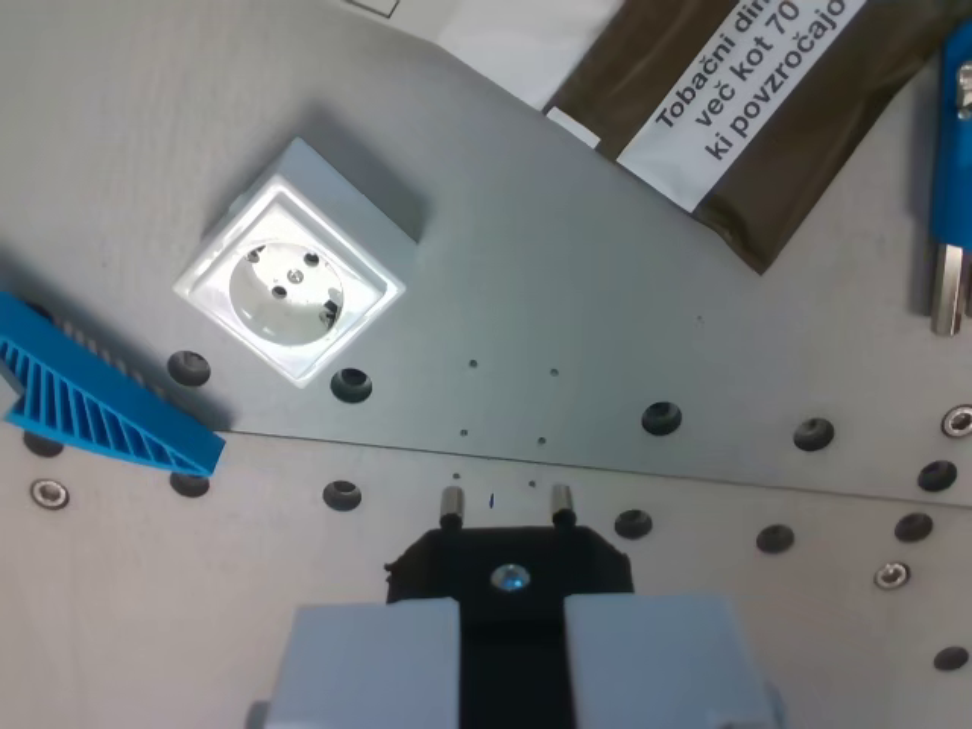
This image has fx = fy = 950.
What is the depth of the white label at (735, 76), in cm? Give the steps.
Physical size: about 3.2 cm
Opposite edges: (703, 49), (775, 108)
Apparent size = sqrt((775 - 703)^2 + (108 - 49)^2) = 93 px
Depth = focal length * physical size / apparent size = 950 * 3.2 / 93 = 32.7 cm
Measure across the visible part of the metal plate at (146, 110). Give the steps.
Physical size: about 15.5 cm
Opposite edges: (464, 451), (500, 90)
Apparent size = sqrt((500 - 464)^2 + (451 - 90)^2) = 363 px
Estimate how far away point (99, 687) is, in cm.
49.0
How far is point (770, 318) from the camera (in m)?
0.393
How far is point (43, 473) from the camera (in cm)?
42.3
